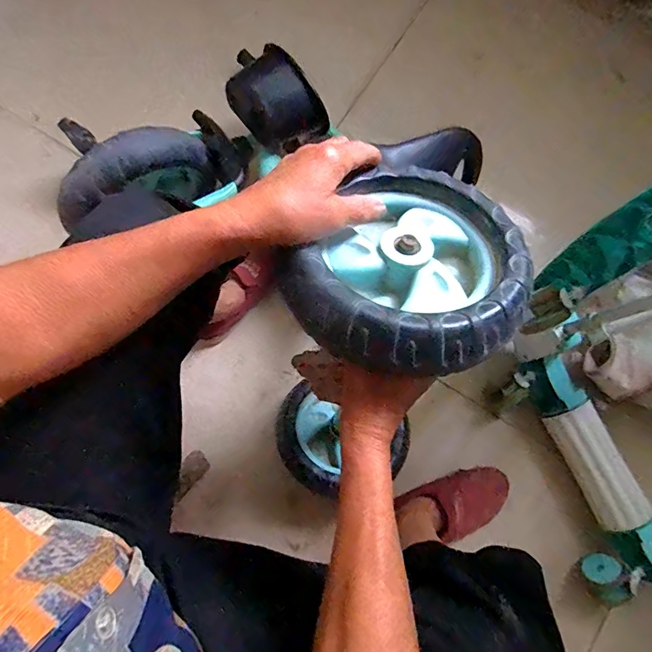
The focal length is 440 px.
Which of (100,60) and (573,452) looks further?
(100,60)

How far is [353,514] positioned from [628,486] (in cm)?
54.8

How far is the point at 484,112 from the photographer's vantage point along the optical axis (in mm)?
1094

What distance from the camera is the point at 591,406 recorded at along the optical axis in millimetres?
657

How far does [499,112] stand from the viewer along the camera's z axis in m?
1.077

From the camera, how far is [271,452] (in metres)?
0.726

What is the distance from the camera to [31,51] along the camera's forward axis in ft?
3.196

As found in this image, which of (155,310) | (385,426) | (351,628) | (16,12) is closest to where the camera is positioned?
(351,628)

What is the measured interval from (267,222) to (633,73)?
100.1 centimetres

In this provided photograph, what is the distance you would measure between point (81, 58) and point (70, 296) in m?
1.027

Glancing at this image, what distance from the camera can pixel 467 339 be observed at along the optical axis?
293 mm

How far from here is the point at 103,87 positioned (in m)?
1.033

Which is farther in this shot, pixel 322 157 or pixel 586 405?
pixel 586 405

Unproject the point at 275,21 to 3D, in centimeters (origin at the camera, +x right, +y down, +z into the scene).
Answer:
(-12.5, -75.2, 108.0)

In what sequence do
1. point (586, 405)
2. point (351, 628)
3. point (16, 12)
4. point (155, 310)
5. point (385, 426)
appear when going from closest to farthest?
point (351, 628)
point (155, 310)
point (385, 426)
point (586, 405)
point (16, 12)

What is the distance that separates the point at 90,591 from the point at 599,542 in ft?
2.316

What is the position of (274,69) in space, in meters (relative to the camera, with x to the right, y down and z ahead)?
(-0.079, -0.398, 0.679)

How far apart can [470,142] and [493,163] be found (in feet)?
1.891

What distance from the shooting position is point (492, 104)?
1.082 m

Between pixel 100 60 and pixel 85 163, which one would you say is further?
pixel 100 60

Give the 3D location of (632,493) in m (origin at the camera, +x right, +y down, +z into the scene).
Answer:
(0.446, 0.244, 0.638)

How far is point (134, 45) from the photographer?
1041 millimetres

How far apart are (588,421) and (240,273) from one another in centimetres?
58.3
